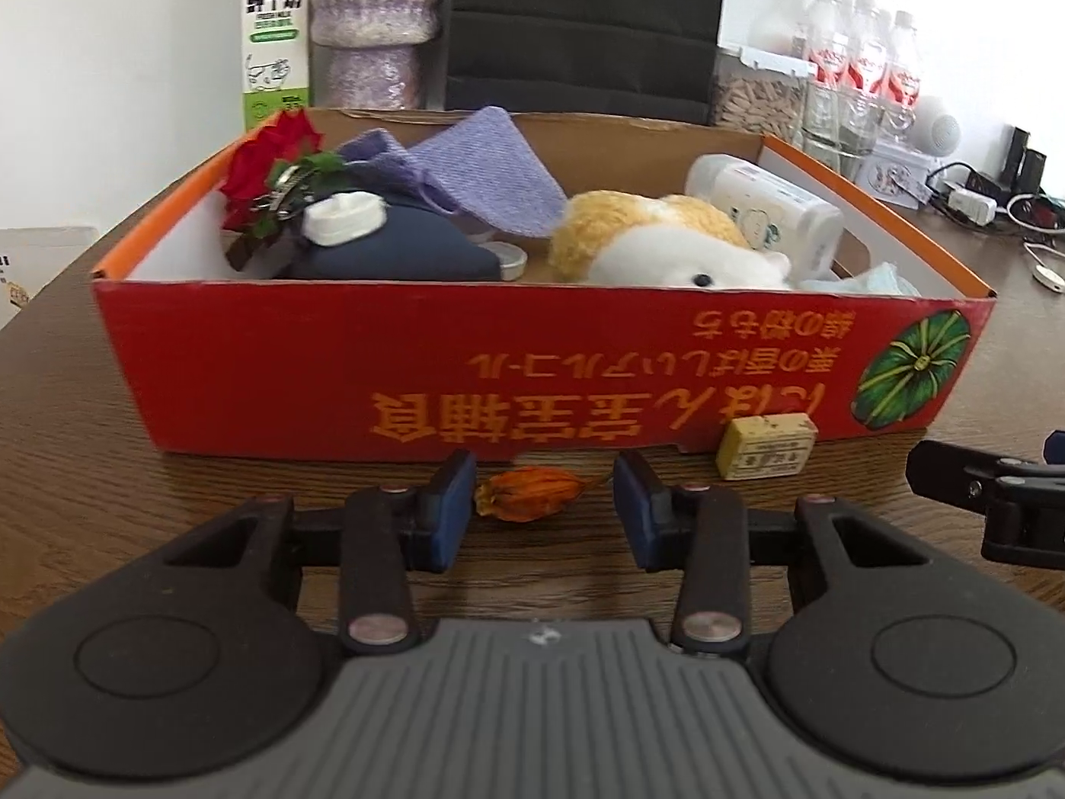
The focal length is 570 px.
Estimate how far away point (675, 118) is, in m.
0.527
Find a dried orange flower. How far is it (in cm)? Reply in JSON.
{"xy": [532, 492], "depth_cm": 15.8}
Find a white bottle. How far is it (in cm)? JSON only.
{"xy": [778, 216], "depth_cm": 26.6}
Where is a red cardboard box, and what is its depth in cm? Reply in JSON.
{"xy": [231, 364], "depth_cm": 14.8}
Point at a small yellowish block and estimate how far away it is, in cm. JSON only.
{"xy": [761, 444], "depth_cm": 18.0}
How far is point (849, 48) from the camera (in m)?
0.546
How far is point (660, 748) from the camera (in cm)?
4.1
